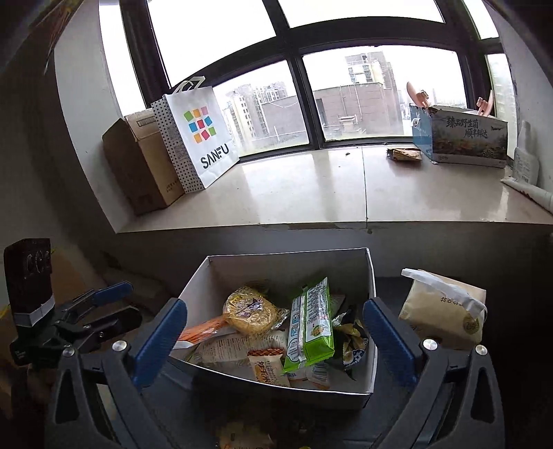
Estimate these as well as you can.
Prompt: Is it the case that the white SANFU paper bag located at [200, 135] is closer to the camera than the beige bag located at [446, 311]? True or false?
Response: False.

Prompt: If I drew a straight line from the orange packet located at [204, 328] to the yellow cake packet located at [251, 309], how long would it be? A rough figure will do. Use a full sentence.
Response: The orange packet located at [204, 328] and the yellow cake packet located at [251, 309] sit about 8 cm from each other.

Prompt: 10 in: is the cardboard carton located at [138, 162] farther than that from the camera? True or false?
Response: True.

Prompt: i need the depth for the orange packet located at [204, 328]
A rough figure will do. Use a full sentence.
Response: The orange packet located at [204, 328] has a depth from the camera of 29 cm.

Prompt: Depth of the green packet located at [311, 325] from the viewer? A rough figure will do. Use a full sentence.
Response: The camera sees the green packet located at [311, 325] at a depth of 25 cm.

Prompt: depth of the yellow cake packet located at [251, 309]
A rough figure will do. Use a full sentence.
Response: The camera is separated from the yellow cake packet located at [251, 309] by 31 cm.

